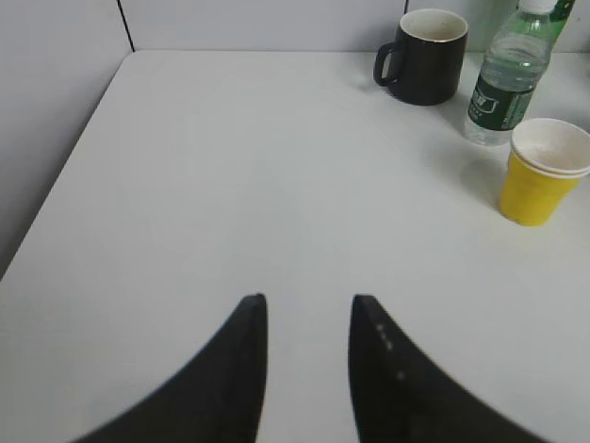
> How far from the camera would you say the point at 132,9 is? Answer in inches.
24.9 in.
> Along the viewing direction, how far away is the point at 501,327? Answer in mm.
378 mm.
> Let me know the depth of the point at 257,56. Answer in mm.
665 mm.
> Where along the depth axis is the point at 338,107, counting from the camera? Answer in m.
0.579 m.
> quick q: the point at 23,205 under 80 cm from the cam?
Yes.
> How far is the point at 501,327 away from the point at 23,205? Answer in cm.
51.8 cm.
